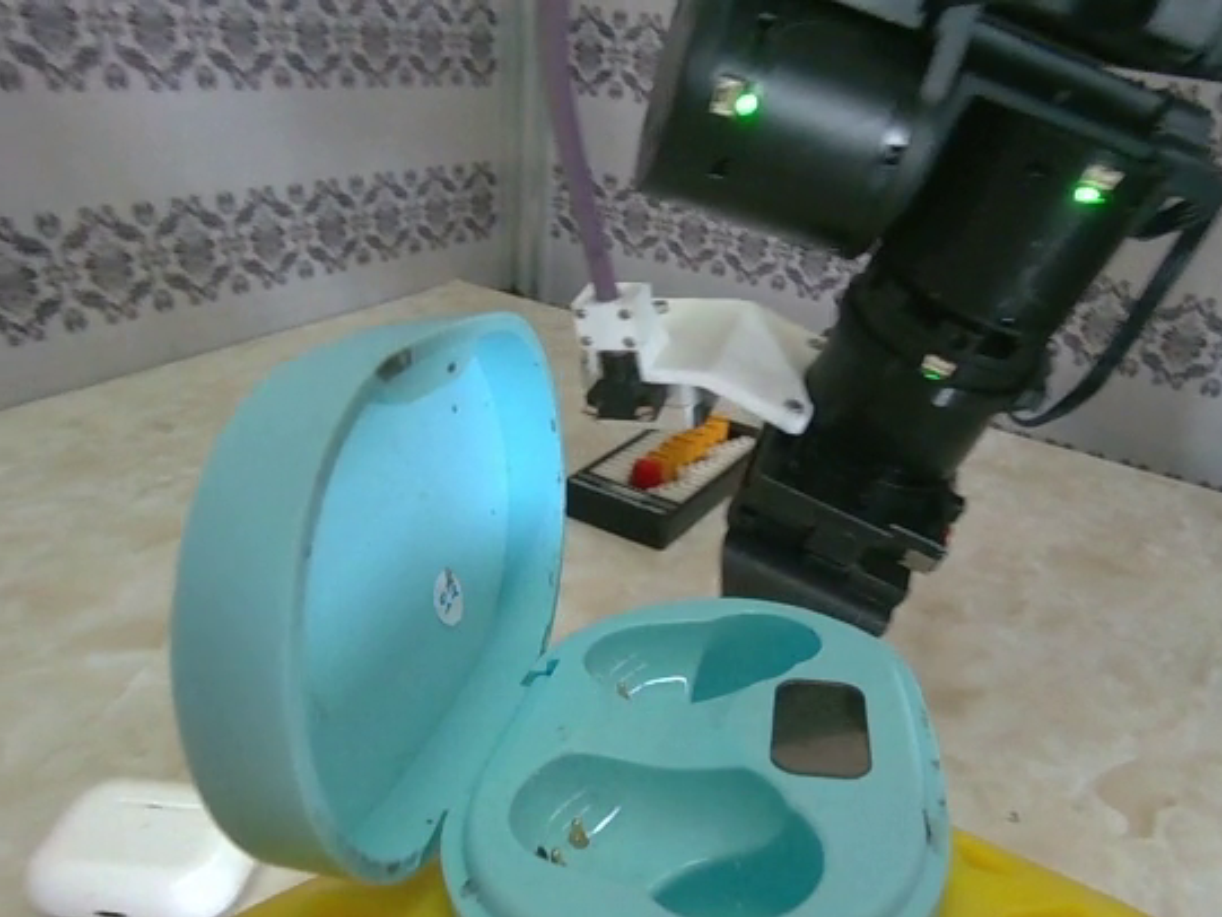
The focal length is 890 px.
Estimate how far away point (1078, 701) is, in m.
0.392
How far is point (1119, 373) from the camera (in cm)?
68.9
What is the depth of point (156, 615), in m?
0.376
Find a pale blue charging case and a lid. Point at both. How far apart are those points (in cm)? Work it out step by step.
Pale blue charging case: pixel (597, 796), depth ≈ 7.5 cm
Lid: pixel (367, 599), depth ≈ 7.4 cm
Gap across the image ≈ 2.5 cm
Depth gap = 7.5 - 7.4 = 0.1 cm
Total distance = √(gap across the image² + depth gap²) = √(2.5² + 0.1²) = 2.5 cm
